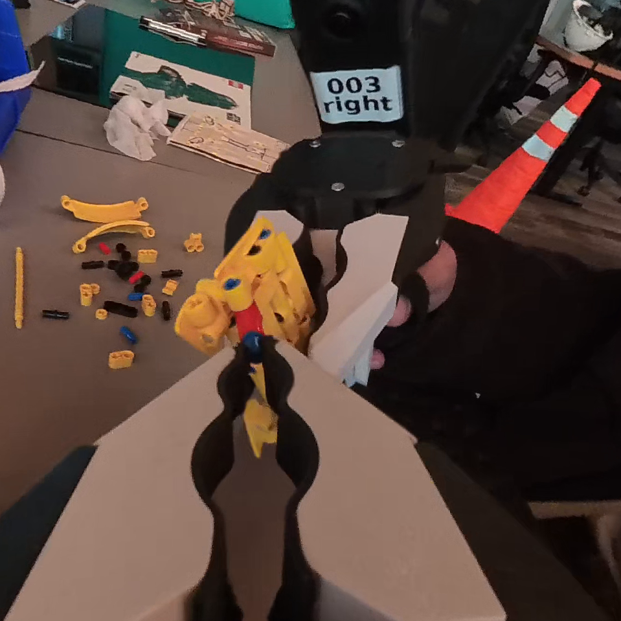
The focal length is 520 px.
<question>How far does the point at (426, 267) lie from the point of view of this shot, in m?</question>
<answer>0.272 m.</answer>
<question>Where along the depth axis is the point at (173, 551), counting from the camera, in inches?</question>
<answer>2.7 in.</answer>
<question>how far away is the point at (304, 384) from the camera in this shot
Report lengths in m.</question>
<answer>0.112 m.</answer>
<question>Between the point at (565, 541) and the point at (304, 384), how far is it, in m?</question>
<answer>0.373 m.</answer>
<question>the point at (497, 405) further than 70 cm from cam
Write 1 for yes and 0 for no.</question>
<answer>0</answer>
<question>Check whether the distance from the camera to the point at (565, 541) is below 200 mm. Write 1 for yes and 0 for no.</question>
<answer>0</answer>
